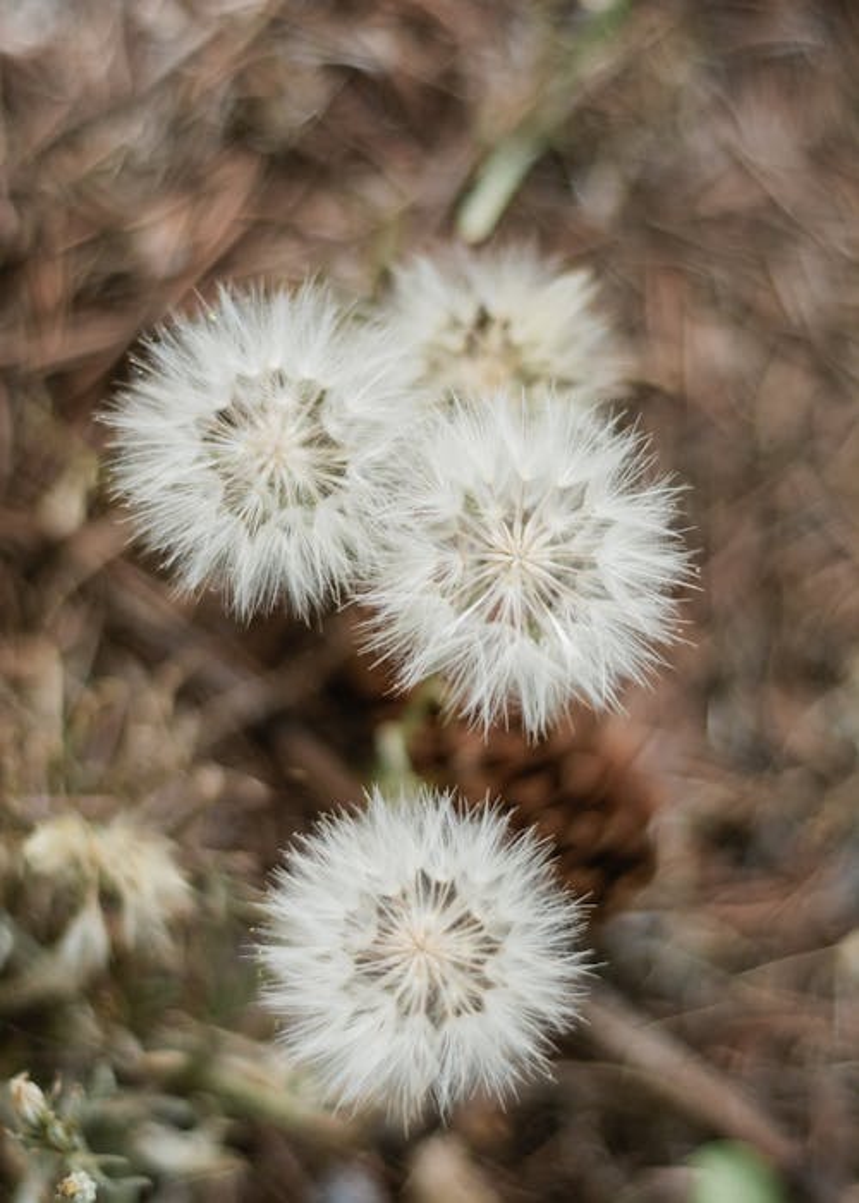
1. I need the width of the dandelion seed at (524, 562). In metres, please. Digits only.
0.035
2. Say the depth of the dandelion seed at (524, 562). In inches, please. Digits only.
9.0
